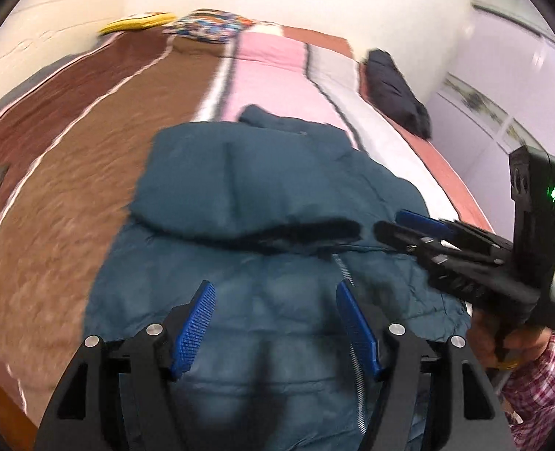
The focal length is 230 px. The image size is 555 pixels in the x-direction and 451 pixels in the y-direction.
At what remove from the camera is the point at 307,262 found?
0.243 meters

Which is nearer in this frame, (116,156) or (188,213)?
(188,213)

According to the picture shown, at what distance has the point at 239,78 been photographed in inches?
24.51

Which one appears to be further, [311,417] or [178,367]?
[311,417]

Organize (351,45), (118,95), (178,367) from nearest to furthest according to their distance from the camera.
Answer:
(178,367)
(118,95)
(351,45)

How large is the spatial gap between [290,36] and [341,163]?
1091 millimetres

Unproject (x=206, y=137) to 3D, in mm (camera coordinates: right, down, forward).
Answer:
(-91, -113, 266)

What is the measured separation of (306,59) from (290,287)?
3.883ft

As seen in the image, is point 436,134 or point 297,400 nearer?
point 297,400

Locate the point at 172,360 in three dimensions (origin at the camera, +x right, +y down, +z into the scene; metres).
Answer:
(-0.034, 0.044, 0.059)

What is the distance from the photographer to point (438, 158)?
805 mm

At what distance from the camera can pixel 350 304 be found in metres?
0.091

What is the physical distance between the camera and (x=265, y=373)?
0.159 metres

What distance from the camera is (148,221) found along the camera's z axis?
0.201 meters

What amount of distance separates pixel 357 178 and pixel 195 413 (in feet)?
1.247

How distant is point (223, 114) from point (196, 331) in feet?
1.492

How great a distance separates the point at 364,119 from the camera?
71.8cm

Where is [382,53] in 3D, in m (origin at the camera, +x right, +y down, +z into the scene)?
(0.651, -1.061, 0.991)

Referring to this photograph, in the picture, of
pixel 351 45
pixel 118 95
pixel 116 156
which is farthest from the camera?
pixel 351 45

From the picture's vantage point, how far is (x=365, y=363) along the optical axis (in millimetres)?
66

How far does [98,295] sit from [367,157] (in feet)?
1.709

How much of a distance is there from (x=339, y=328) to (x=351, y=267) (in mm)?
82

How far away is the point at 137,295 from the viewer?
163 mm
